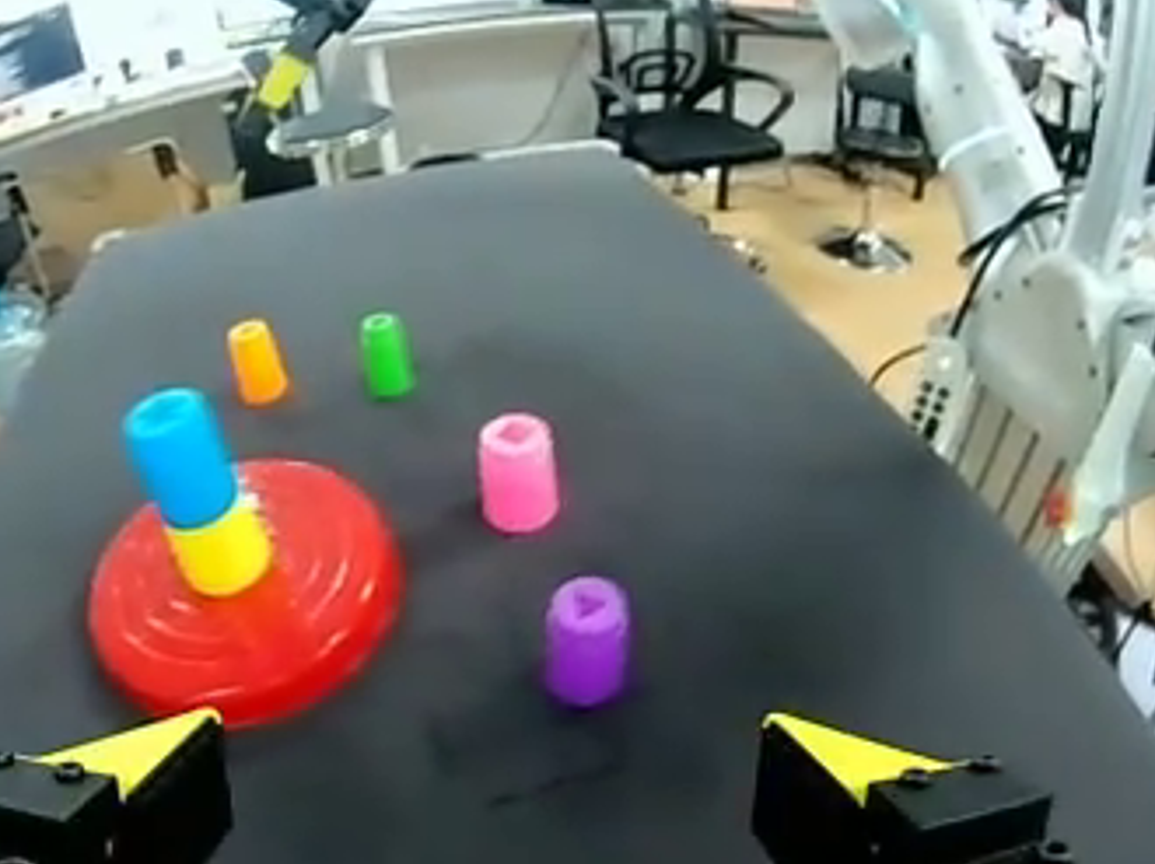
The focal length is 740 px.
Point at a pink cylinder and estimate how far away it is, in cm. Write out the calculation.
Location: (516, 442)
Edges: (519, 414), (519, 533)
Size in the image = 533 − 414 = 119 px
Real size ≈ 6.5 cm
Distance from the camera = focal length × real size ÷ size in the image = 740 × 6.5 ÷ 119 = 40.4 cm
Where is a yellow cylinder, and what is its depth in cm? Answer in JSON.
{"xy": [229, 550], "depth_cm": 33.8}
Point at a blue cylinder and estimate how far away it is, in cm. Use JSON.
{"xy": [180, 459], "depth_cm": 30.5}
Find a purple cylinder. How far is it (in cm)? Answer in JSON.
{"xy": [586, 627], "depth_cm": 29.3}
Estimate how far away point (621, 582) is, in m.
0.374
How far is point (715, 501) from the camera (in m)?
0.414
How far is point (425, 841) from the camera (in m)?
0.271
